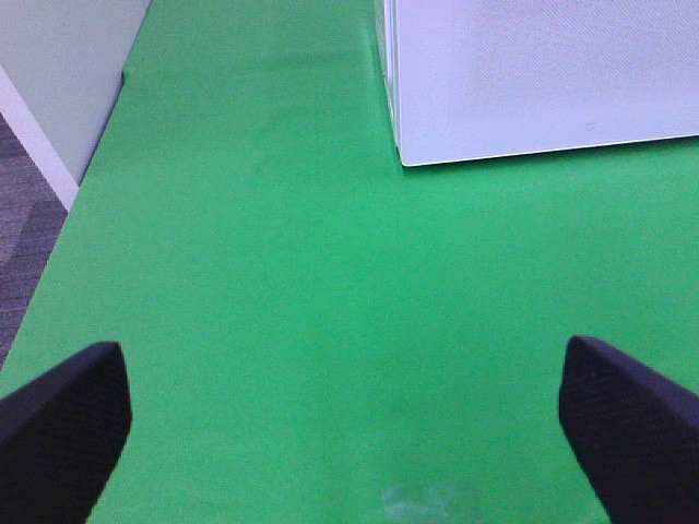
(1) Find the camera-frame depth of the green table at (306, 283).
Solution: Its depth is about 16.8 in.
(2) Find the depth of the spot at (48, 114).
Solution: Its depth is about 20.6 in.
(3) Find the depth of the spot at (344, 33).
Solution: Its depth is about 26.6 in.
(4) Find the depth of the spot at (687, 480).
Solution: Its depth is about 3.2 in.
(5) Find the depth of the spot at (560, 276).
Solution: Its depth is about 16.3 in.
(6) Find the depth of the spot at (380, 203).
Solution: Its depth is about 18.7 in.
